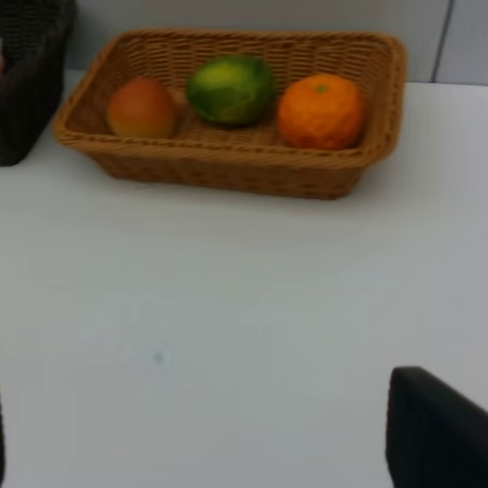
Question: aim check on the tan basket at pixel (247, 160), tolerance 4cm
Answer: nope

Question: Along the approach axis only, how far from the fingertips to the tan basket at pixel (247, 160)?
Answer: 38cm

